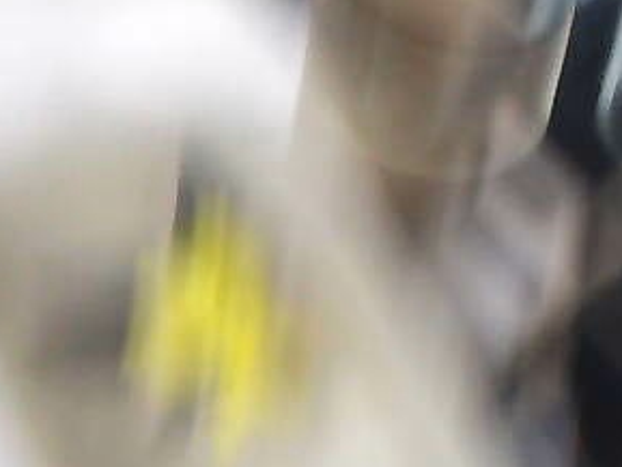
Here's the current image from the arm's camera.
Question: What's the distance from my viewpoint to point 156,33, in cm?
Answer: 36.1 cm

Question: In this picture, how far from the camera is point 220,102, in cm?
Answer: 30.5 cm

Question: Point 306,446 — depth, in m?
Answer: 0.293 m

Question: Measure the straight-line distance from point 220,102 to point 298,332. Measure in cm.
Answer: 7.3 cm

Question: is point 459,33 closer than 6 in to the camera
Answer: no

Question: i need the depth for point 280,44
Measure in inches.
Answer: 14.5 in

